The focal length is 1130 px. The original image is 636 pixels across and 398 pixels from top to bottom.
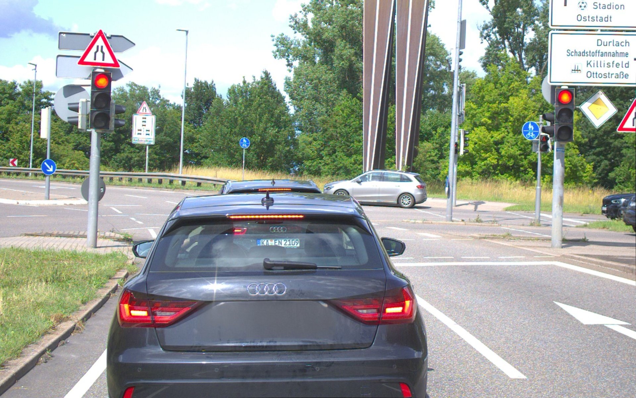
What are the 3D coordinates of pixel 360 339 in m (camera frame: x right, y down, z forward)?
(0.22, 0.72, 5.68)

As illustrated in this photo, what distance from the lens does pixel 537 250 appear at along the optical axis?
22231mm

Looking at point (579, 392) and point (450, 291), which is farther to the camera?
point (450, 291)

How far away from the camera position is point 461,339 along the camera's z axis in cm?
1044

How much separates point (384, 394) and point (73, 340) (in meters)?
5.51

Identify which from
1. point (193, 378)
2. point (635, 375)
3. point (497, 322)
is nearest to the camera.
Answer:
point (193, 378)

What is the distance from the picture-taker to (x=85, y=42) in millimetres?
22234

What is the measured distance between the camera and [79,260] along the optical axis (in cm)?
1811

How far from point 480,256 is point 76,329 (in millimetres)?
10968

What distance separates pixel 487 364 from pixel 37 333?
386 centimetres

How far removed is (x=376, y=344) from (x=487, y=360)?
12.4ft

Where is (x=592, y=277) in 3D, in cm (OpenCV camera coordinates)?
(411, 121, 1686)

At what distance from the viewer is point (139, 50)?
73.7 feet

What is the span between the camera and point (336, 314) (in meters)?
5.76

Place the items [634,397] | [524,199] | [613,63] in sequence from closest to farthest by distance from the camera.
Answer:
[634,397]
[613,63]
[524,199]

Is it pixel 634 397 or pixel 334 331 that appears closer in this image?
pixel 334 331

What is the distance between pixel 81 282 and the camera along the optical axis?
14431 millimetres

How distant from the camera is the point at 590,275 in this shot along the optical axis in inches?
669

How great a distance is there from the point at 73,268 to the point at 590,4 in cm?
1268

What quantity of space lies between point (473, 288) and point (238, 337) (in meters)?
9.48

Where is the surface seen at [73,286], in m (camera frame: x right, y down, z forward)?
(-2.97, 1.11, 13.92)

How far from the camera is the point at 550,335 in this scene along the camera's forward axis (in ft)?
36.0
